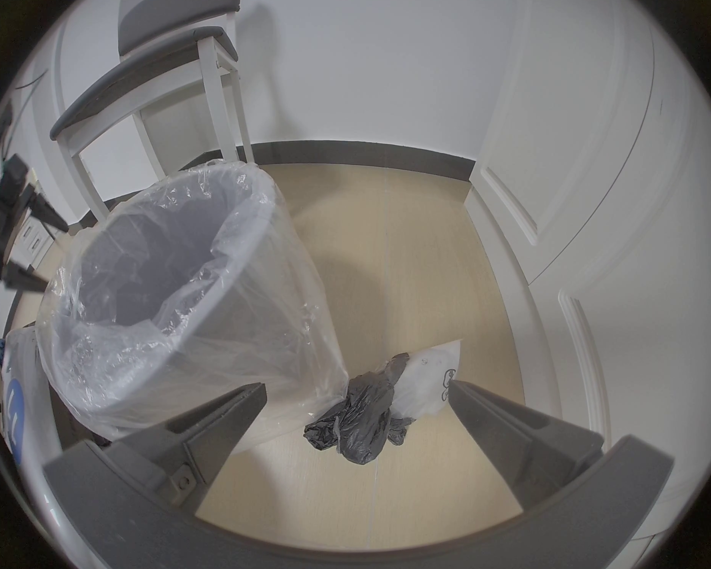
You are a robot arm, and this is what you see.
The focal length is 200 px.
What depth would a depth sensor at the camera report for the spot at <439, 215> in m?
0.532m

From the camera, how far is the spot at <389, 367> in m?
0.229m

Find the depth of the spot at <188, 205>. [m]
0.164m

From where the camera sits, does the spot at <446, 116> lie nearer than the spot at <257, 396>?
no

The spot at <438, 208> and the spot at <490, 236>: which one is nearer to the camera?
the spot at <490, 236>

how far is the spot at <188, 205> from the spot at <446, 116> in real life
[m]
0.785m

